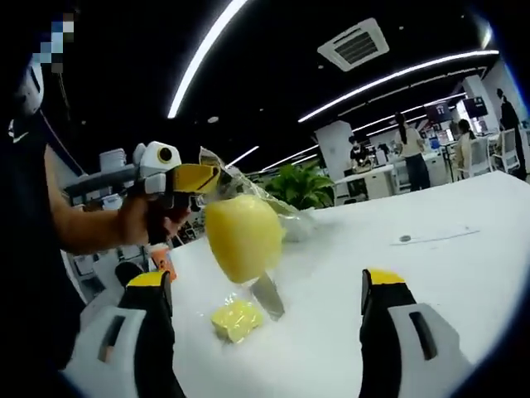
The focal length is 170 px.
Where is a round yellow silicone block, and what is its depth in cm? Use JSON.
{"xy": [245, 232], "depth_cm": 11.9}
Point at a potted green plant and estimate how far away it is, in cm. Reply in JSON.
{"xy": [304, 190], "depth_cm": 68.9}
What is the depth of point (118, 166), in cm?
161.7
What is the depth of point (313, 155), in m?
5.398
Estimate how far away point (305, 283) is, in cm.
39.3
